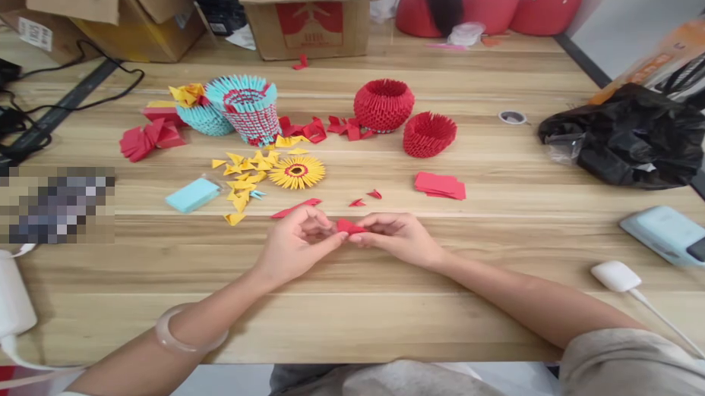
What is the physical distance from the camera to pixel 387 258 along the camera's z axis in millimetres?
309

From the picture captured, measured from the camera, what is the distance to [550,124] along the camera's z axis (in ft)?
1.478

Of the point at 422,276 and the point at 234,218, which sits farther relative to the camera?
the point at 234,218

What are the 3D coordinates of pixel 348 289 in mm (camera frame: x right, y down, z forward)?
(-4, 152, 283)

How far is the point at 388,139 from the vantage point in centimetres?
45.7

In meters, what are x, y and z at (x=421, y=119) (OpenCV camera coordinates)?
(0.114, -0.170, 0.398)

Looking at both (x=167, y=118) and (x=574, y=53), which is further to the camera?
(x=574, y=53)

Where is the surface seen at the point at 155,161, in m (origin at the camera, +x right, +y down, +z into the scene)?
(-0.331, -0.081, 0.419)

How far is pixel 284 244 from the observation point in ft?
0.771

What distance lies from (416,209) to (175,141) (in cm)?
44.3

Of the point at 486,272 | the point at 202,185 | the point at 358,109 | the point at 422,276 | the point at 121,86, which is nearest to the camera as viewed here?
the point at 486,272

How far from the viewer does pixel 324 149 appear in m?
0.435

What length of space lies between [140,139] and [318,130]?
0.984 feet

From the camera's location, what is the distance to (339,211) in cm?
35.9

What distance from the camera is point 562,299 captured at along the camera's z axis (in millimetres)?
223

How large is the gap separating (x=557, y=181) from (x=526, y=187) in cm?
6.4

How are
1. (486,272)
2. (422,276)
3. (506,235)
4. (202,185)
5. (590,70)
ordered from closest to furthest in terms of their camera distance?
(486,272), (422,276), (506,235), (202,185), (590,70)

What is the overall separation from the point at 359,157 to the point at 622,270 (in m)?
0.423

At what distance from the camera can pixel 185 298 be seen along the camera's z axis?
0.292 m

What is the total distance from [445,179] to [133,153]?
1.731 feet

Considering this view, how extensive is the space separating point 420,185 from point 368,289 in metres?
0.223

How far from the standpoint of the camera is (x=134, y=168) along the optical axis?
41.4 centimetres

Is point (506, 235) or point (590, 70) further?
point (590, 70)
